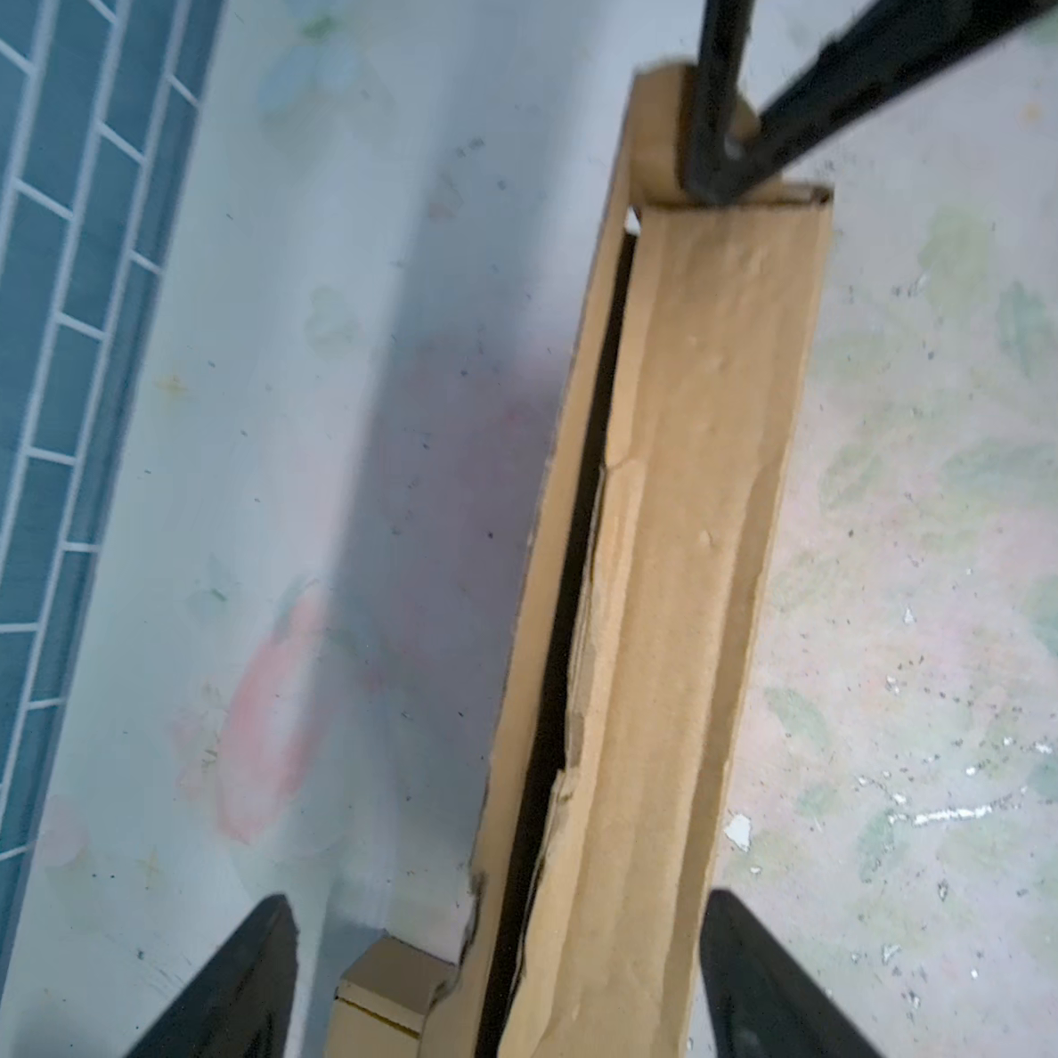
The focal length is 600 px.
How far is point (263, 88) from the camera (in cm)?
42.8
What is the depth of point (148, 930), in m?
0.44
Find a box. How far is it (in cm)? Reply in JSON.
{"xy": [386, 988], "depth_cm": 32.6}
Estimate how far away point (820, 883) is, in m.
0.30
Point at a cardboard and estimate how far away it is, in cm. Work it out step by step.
Location: (613, 748)
Edge pixels: (530, 557), (758, 607)
Size in pixels = sqrt((758 - 530)**2 + (607 - 557)**2) = 233 px
Physical size ~ 6.2 cm
Distance from the camera = focal length * physical size / size in pixels = 600 * 6.2 / 233 = 16.0 cm
